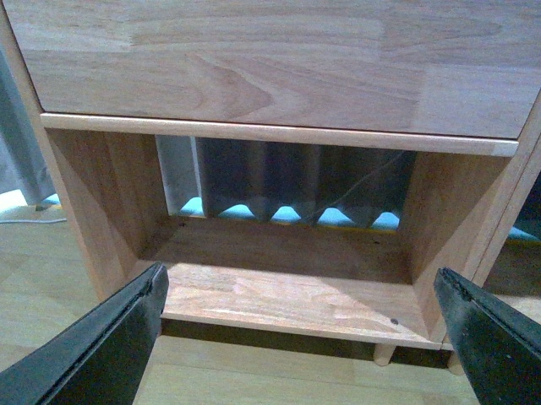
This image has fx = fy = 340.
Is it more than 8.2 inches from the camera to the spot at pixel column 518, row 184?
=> Yes
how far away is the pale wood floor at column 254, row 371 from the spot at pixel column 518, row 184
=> My estimate is 20.7 inches.
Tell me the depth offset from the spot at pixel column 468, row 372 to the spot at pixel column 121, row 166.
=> About 19.5 inches further away.
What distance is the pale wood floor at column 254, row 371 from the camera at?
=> The pale wood floor at column 254, row 371 sits about 25.0 inches away.
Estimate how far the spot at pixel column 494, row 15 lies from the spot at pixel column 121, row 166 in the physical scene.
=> They're about 21.7 inches apart.
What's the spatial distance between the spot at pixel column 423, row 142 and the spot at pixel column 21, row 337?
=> I get 33.0 inches.
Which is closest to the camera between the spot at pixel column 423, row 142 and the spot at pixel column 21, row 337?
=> The spot at pixel column 423, row 142, by the look of it.
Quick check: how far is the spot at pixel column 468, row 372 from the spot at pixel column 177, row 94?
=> Roughly 14.4 inches.
